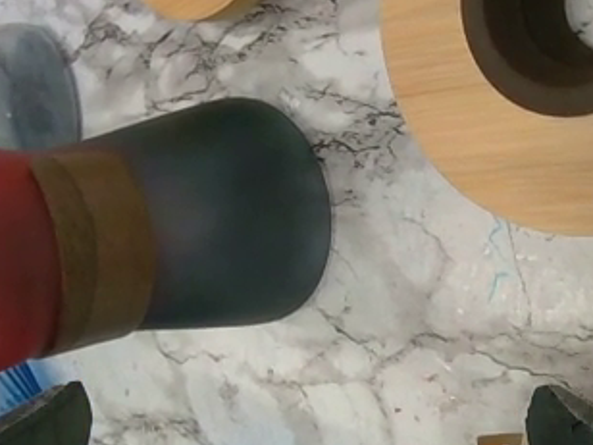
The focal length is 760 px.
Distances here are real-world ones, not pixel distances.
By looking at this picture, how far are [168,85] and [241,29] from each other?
58 millimetres

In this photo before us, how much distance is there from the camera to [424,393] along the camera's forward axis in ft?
0.863

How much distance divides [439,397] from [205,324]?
3.51 inches

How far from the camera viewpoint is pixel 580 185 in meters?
0.183

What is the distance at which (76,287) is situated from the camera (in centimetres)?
22.4

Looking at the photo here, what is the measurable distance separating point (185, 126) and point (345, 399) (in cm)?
12.1

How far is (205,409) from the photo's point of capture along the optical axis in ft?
1.213

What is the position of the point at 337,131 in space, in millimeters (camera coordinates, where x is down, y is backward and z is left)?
(-32, -277, -15)

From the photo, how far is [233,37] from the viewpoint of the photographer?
31.2 centimetres

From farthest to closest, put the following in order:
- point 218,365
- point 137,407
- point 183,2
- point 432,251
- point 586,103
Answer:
point 137,407, point 218,365, point 183,2, point 432,251, point 586,103

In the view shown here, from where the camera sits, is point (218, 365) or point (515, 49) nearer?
point (515, 49)

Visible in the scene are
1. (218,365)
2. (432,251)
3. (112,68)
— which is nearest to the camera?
(432,251)

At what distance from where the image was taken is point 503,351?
0.236 metres

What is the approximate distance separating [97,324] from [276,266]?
0.220 ft

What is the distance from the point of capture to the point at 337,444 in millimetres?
301

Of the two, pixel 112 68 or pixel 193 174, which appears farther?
pixel 112 68

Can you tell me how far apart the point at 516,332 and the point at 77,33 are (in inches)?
11.03

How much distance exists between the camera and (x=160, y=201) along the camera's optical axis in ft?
0.802

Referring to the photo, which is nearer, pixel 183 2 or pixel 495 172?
pixel 495 172

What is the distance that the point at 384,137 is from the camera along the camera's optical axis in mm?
261

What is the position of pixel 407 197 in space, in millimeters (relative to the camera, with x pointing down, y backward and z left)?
(-8, -257, -38)

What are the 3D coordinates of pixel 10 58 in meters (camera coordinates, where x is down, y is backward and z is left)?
(-0.085, -0.414, 0.150)

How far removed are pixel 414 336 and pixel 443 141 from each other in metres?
0.081
